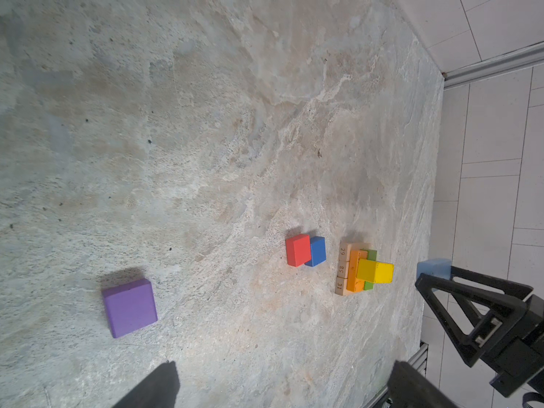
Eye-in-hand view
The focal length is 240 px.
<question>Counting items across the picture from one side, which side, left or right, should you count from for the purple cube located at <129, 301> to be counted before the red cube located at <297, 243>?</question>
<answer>left</answer>
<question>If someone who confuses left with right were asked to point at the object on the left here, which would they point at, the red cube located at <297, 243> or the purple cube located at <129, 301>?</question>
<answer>the red cube</answer>
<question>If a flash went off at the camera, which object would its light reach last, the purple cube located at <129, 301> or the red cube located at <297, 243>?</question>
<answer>the red cube</answer>
